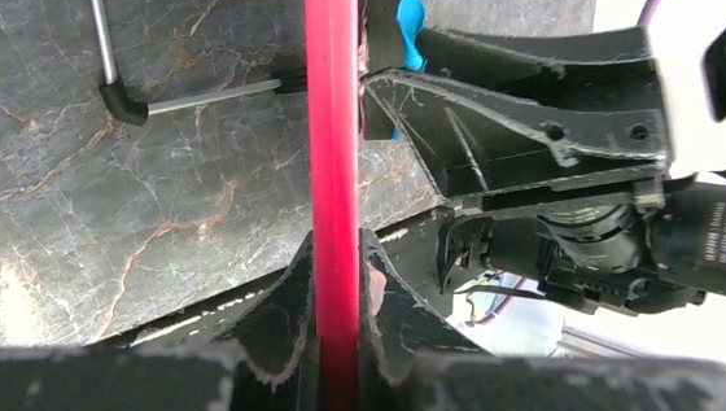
In the actual world, the red strip at (331, 92) is how far from pixel (223, 285)? -> About 27.8cm apart.
Please determine whether pixel (254, 79) is closer to the camera than the red strip at (331, 92). Reply YES or NO. -> NO
What is the distance between the camera and pixel (296, 145)? -> 35.0cm.
Pixel (280, 148) or pixel (405, 191), farther from camera? -> pixel (405, 191)
Please report the distance between the lens and pixel (153, 144). -> The depth is 27.1cm.
Camera-to-pixel (560, 331) range? -> 85.8cm from the camera.
Not the pixel distance, the real one: how far is pixel (254, 79) from pixel (153, 144)? -> Around 7.1cm, point to point.
